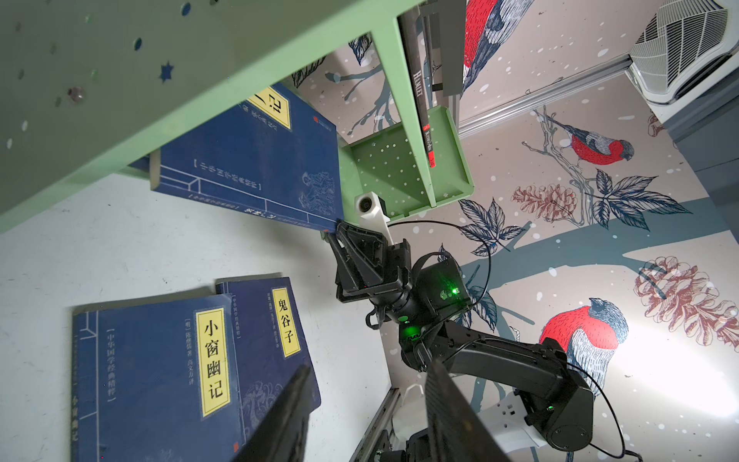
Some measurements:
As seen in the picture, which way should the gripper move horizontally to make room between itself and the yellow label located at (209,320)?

right

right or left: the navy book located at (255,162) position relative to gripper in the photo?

left

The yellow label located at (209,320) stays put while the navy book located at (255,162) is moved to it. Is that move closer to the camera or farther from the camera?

farther

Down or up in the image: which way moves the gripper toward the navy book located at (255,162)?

up

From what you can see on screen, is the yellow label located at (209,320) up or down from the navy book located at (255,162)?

down

